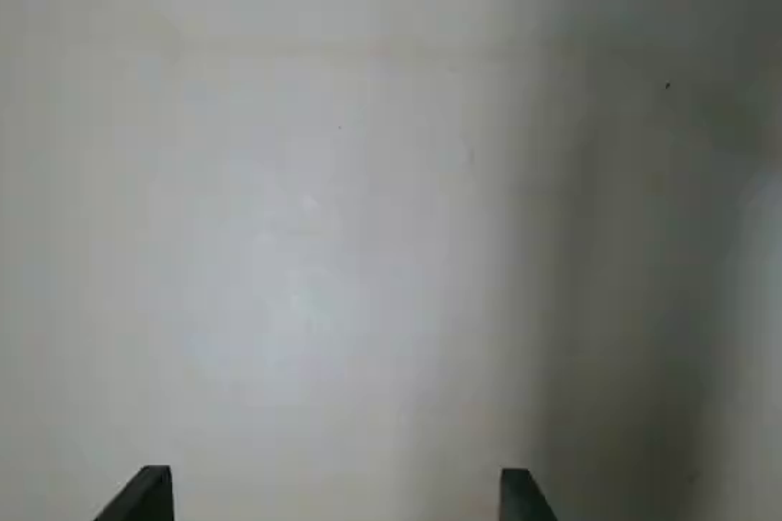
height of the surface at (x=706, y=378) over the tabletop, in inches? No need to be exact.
0
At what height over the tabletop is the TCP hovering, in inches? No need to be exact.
16
